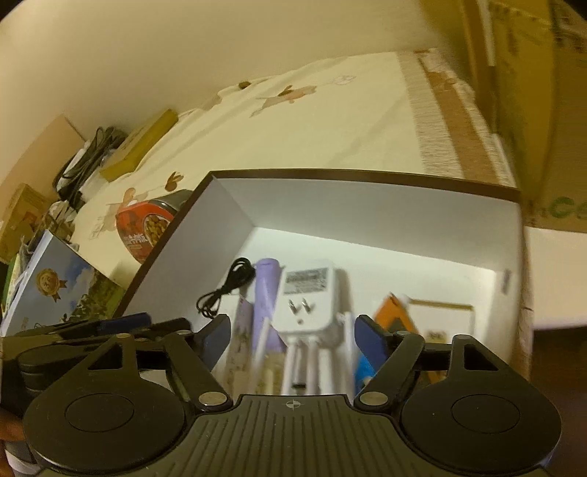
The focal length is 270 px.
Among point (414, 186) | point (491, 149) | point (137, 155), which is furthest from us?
point (137, 155)

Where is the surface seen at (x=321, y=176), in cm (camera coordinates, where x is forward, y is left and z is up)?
(24.4, -2.7, 7.2)

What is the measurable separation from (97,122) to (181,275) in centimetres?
156.4

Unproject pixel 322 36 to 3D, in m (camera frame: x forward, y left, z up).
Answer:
(0.656, -0.095, 0.680)

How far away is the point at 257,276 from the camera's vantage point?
0.322m

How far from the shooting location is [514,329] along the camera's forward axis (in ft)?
0.368

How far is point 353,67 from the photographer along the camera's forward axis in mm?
632

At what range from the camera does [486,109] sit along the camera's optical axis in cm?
36.2

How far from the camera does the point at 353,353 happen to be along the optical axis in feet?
0.803

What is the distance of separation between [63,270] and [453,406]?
51.3 cm

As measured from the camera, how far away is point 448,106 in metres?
0.385

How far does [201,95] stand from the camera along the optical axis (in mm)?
970

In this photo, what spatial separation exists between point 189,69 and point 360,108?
2.595 ft

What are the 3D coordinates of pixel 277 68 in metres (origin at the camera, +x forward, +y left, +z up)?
(0.803, 0.049, 0.652)

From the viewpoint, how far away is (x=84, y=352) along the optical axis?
0.115m

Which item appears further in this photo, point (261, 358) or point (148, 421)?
point (261, 358)

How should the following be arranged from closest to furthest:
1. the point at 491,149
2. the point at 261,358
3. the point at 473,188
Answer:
the point at 473,188
the point at 261,358
the point at 491,149

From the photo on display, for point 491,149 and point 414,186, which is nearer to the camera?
point 414,186

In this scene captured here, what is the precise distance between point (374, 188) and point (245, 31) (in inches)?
34.09

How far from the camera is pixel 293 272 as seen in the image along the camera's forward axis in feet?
0.924

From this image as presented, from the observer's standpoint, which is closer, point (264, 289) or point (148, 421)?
point (148, 421)

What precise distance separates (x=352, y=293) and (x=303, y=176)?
0.133 metres

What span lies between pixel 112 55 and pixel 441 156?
1371mm
